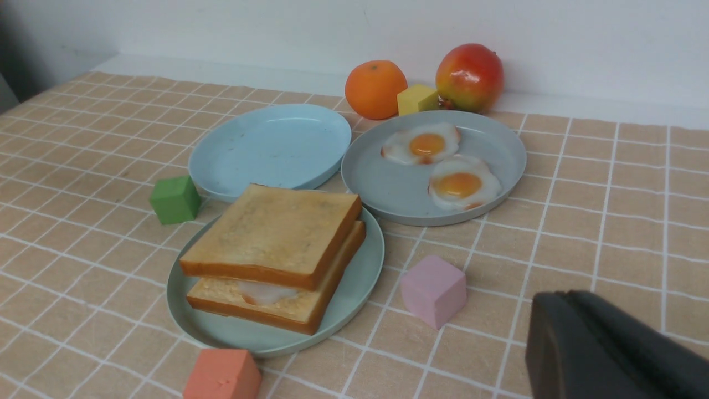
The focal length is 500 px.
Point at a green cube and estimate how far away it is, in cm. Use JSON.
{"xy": [175, 201], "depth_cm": 50.3}
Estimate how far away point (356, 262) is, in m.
0.438
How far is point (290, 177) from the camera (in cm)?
55.1
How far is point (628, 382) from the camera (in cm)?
8.2
